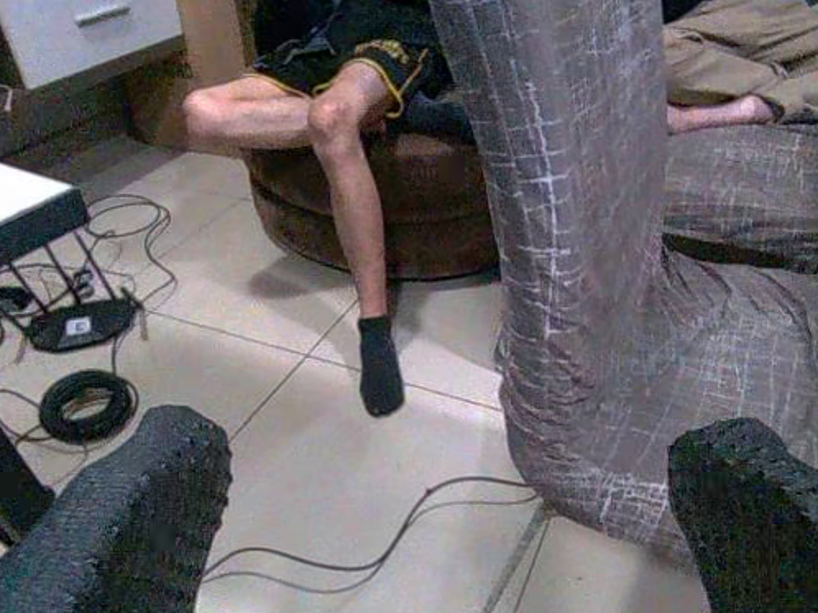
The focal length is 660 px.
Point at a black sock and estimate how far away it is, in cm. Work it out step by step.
Pixel: (376, 362)
Edges: (380, 316), (383, 416)
Size in the image = sqrt((383 - 380)^2 + (416 - 316)^2) = 100 px
Real size ≈ 19.9 cm
Distance from the camera = focal length * real size / size in the image = 660 * 19.9 / 100 = 131.3 cm
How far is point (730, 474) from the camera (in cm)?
8.6
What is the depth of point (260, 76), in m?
1.351
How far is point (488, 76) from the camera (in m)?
0.416
